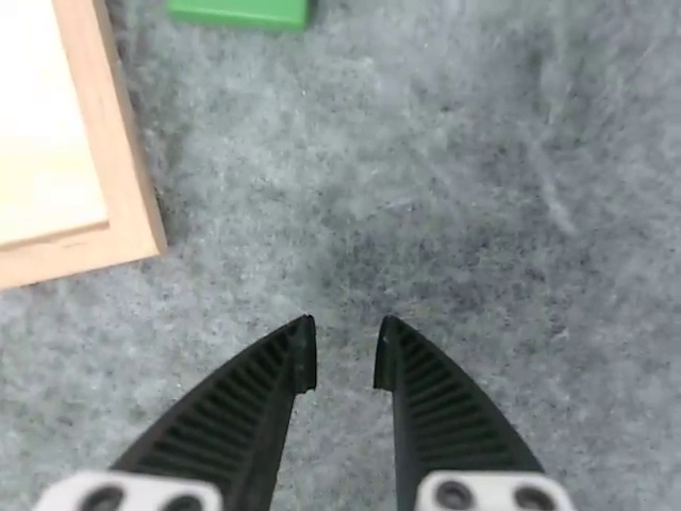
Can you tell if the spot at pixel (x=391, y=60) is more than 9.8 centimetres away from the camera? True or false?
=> true
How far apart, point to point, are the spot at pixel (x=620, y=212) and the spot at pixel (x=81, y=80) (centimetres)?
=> 15.5 centimetres
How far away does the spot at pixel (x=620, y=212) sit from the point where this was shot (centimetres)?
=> 14.1 centimetres
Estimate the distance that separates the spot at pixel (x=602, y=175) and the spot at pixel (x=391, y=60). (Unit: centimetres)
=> 6.9 centimetres
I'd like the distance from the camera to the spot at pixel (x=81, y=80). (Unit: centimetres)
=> 13.0 centimetres
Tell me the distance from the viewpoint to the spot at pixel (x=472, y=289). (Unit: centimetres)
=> 14.2 centimetres
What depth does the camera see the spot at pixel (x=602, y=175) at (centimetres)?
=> 14.0 centimetres
